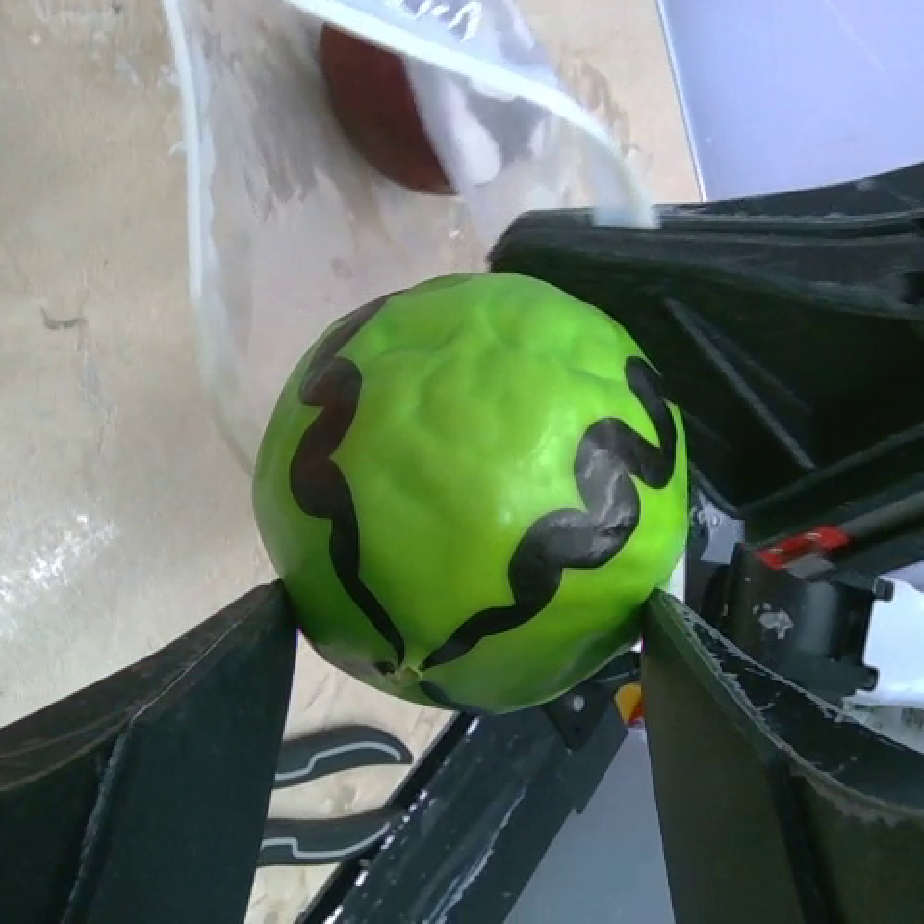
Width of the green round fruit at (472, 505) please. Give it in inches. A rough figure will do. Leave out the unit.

3

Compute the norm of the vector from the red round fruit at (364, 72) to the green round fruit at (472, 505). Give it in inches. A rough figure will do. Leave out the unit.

10

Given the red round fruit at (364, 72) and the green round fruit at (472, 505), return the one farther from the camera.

red round fruit

